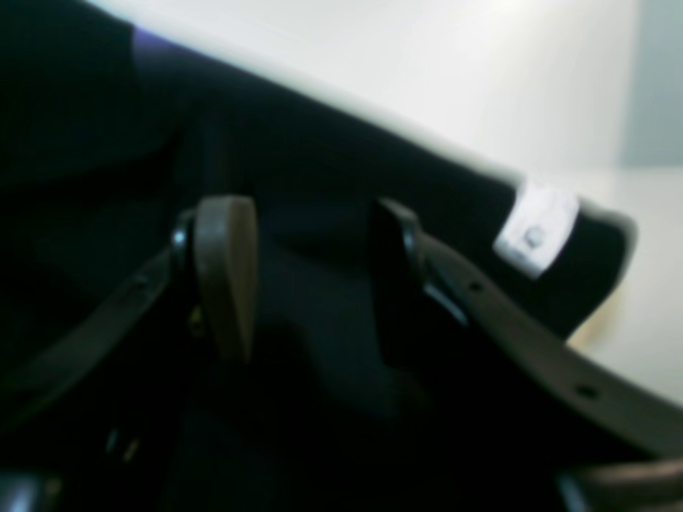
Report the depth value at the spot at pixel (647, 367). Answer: 0.237 metres
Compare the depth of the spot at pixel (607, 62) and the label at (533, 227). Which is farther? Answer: the spot at pixel (607, 62)
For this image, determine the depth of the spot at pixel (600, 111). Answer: 0.269 metres
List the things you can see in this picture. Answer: A dark piece of fabric, a small white patch, a pale surface, and the two dark jaws of a gripper.
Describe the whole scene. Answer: The view is blurry and looks past two dark gripper jaws toward a large piece of black or very dark fabric. The fabric lies on a pale surface and has a small white patch near its edge on the right.
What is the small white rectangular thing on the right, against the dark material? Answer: A white patch that looks like a label
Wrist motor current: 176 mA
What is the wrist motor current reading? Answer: 176 mA
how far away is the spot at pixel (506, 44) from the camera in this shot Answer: 0.257 metres
